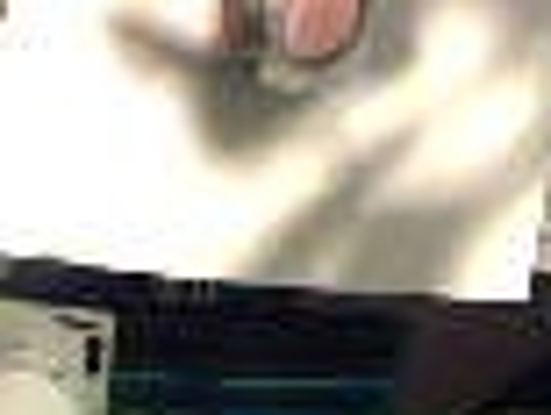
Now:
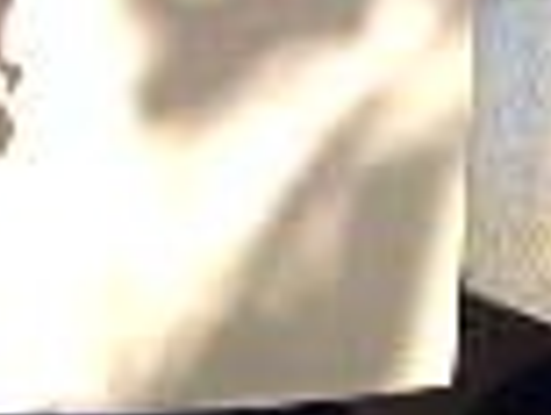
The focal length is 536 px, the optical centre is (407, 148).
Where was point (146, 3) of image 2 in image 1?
out of view
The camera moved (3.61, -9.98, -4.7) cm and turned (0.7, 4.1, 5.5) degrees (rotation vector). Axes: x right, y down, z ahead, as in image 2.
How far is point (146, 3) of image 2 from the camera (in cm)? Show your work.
In image 1: out of view, so can't triangulate
Estimated depth ≈ 37.1 cm
